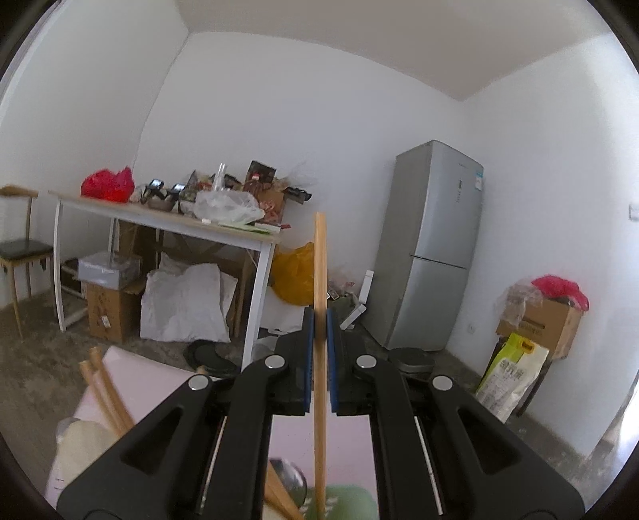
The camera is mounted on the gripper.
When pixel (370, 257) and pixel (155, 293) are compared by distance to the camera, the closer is pixel (155, 293).
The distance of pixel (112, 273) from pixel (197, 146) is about 1.45 meters.
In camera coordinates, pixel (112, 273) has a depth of 0.86 meters.
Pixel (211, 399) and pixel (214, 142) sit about 2.27 meters from each other.
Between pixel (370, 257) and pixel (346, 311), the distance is 0.56 meters.
